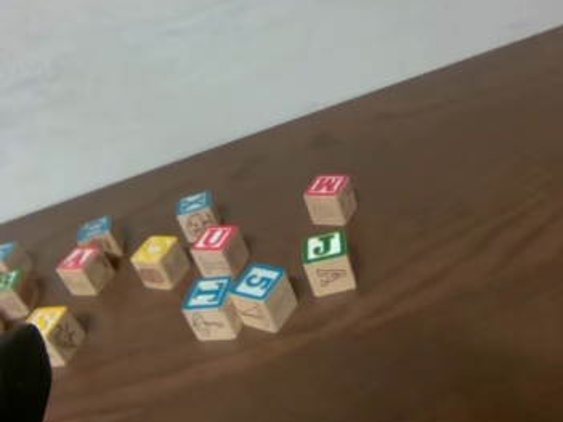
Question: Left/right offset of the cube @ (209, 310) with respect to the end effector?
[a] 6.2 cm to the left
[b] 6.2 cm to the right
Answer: a

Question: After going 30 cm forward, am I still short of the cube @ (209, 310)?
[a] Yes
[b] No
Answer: b

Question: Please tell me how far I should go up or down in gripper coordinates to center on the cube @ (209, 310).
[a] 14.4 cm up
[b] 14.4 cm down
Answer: b

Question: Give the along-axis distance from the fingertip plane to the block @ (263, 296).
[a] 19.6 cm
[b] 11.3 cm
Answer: a

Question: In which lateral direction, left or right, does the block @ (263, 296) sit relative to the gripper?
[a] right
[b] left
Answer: b

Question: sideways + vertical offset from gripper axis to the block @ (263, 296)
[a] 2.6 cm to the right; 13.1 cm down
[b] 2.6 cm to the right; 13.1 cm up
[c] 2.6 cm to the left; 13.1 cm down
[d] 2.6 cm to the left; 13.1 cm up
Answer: c

